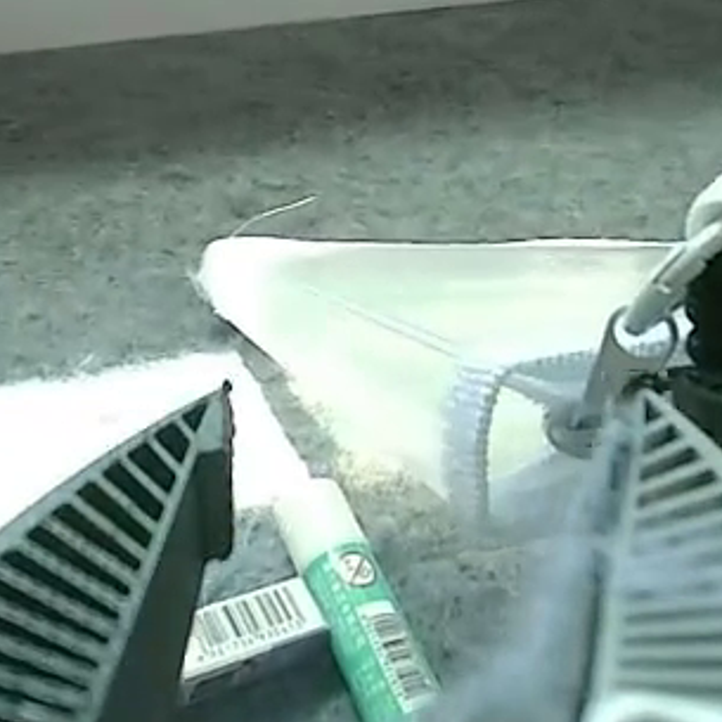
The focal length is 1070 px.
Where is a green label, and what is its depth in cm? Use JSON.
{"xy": [389, 678], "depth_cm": 24.1}
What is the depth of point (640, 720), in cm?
7.5
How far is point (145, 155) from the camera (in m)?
0.430
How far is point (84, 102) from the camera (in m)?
0.460
